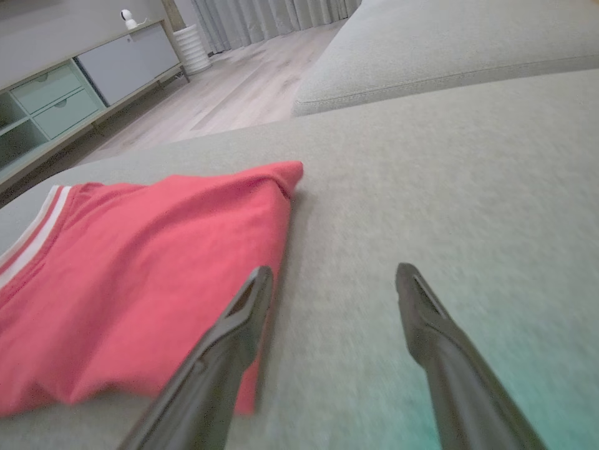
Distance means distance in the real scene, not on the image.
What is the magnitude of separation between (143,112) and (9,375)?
2711mm

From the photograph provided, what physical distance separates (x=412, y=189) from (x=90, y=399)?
0.203 meters

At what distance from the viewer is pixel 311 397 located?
0.114m

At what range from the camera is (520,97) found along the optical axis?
236 mm

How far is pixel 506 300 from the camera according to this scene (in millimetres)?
113

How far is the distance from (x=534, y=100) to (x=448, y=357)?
0.816ft

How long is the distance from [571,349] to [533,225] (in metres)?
0.062

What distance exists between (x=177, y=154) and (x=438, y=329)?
0.360m

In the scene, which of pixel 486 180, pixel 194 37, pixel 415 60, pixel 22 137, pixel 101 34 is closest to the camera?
pixel 486 180

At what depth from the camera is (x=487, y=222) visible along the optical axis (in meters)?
0.143

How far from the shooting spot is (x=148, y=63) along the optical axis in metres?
2.476

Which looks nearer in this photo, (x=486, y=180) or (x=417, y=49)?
(x=486, y=180)

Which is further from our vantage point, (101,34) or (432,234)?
(101,34)

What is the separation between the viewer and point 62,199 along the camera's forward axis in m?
0.261

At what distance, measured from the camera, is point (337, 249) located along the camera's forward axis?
0.534 ft

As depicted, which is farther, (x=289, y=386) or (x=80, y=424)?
(x=80, y=424)

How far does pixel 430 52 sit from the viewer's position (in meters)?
0.469

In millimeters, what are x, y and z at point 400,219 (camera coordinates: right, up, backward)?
(55, 3, -164)

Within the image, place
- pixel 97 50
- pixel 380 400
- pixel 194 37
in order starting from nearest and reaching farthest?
pixel 380 400 < pixel 97 50 < pixel 194 37

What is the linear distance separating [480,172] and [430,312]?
12.7cm

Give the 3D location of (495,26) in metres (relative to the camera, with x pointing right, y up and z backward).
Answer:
(0.297, 0.302, -0.453)

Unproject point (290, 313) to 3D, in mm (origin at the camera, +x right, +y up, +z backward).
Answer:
(-4, -42, -144)

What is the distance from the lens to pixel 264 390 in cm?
12.3
